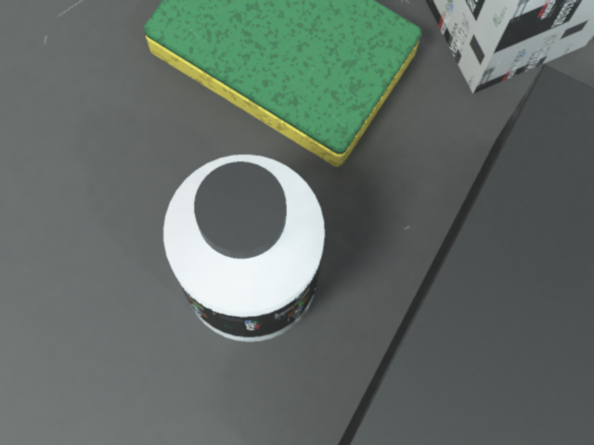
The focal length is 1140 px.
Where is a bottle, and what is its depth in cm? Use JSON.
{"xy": [245, 246], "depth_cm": 36.4}
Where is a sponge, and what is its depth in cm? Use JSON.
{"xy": [291, 61], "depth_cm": 48.6}
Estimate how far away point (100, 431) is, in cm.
47.6
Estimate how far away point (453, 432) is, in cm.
38.2
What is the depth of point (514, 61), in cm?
48.9
